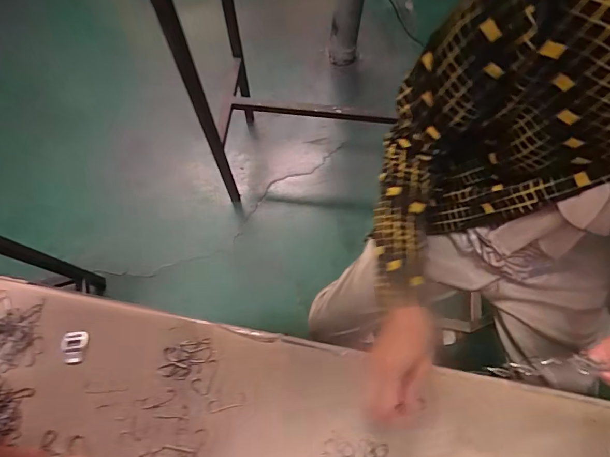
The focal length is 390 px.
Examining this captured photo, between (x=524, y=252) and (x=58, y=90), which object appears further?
(x=58, y=90)

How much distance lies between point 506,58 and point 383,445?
44.0 cm

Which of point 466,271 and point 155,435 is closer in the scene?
point 155,435

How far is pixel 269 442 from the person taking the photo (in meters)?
0.470

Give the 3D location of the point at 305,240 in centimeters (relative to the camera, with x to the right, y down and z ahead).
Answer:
(0.1, 4.3, 144.2)

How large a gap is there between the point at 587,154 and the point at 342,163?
45.88 inches

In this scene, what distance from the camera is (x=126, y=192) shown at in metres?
1.445

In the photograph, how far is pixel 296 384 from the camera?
1.606 ft

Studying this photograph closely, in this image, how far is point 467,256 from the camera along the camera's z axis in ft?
2.069

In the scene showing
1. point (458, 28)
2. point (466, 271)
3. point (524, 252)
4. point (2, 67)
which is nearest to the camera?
point (458, 28)

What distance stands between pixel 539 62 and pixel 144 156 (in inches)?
53.57

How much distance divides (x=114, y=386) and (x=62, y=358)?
79mm

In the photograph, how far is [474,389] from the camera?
0.488 meters

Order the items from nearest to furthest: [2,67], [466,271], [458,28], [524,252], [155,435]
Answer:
1. [458,28]
2. [155,435]
3. [524,252]
4. [466,271]
5. [2,67]

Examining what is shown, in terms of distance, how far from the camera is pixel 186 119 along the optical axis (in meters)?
1.607

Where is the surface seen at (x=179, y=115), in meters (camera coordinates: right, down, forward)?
(-0.533, -0.482, 1.650)

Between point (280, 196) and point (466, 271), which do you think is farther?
point (280, 196)

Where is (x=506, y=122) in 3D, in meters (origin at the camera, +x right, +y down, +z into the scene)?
(0.216, -0.114, 0.415)

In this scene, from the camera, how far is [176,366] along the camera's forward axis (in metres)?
0.499

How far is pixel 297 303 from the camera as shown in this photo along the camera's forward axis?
1358mm

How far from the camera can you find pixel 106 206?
1.434 meters

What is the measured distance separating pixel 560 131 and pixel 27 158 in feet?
5.277

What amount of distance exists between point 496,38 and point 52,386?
63.6cm
